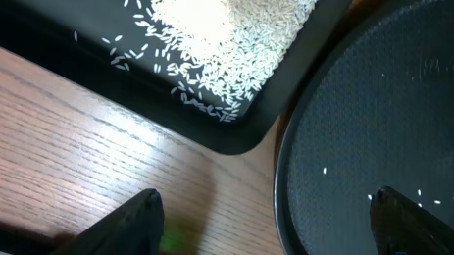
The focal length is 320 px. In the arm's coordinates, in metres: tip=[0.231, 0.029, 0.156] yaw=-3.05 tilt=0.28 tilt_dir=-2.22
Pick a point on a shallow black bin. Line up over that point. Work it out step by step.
Shallow black bin: pixel (11, 3)
Going straight down, the gripper lands at: (227, 83)
Error right in the image ≈ -0.143 m
Error up in the image ≈ 0.060 m
Image right, in the arm's axes = (cos(yaw), sin(yaw)) = (cos(-3.05), sin(-3.05)) = (-0.996, -0.091)
Image up, in the arm's axes = (-sin(yaw), cos(yaw)) = (0.091, -0.996)
Move = error right × image right + error up × image up = -0.143 × (-0.996, -0.091) + 0.060 × (0.091, -0.996) = (0.148, -0.047) m
Goal = tip + move = (0.231, 0.029) + (0.148, -0.047) = (0.379, -0.018) m
Length of the move = √(0.148² + (-0.047)²) = 0.155 m
Already lined up (within 0.02 m)? 0.155 ≥ 0.02, so no
